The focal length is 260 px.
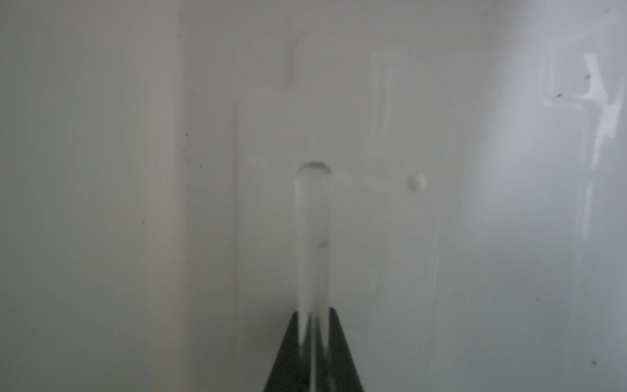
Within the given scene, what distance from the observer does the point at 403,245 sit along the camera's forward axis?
0.337 feet

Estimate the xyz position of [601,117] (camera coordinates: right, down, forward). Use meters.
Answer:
(0.105, -0.027, 0.095)

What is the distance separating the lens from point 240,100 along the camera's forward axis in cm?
9.2

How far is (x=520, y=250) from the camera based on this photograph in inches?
4.01

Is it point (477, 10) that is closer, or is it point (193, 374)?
point (477, 10)

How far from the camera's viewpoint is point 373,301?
0.107 m

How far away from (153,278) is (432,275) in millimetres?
109

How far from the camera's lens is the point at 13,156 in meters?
0.092

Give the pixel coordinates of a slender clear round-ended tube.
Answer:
(312, 230)

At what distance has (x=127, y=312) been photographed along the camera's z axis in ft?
0.339

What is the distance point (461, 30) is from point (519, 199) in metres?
0.062

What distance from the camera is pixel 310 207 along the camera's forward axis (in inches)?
3.91

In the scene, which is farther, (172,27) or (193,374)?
(193,374)

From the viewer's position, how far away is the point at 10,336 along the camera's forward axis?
0.102 metres

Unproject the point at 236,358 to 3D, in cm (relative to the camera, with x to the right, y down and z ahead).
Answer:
(-3.1, 6.1, 10.8)

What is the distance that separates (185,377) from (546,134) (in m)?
0.165

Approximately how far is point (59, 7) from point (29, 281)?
96 millimetres
